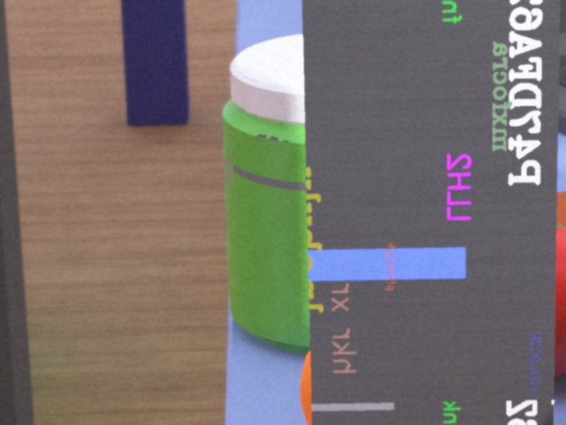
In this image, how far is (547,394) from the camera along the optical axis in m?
0.683

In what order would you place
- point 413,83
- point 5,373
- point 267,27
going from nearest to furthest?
point 413,83 < point 267,27 < point 5,373

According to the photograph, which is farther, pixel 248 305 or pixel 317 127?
pixel 248 305

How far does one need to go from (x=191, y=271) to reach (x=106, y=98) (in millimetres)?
886

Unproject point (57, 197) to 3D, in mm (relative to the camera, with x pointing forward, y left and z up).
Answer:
(3676, 361, 23)

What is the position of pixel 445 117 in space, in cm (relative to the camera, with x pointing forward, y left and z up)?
(65.3, -4.6, 2.7)

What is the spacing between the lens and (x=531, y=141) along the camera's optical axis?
2.151 feet

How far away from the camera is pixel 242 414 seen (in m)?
0.840

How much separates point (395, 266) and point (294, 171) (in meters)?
0.194

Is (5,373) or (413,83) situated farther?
(5,373)

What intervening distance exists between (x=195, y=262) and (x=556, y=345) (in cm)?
256.9

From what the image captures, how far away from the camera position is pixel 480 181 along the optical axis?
0.660 m

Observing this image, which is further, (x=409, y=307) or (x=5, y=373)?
(x=5, y=373)

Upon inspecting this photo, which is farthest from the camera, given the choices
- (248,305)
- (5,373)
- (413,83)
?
(5,373)

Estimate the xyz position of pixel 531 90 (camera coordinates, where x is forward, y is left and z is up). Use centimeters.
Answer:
(65.0, -7.0, 3.4)

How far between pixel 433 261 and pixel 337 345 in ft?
0.127

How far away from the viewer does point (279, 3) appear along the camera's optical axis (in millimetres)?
1386

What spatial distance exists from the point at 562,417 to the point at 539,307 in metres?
0.167

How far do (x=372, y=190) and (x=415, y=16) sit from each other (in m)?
0.053

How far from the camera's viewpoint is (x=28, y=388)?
8.894 feet

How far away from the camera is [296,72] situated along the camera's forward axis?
0.872m

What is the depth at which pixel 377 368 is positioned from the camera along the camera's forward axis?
681 millimetres

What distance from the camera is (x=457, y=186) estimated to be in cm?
66.1
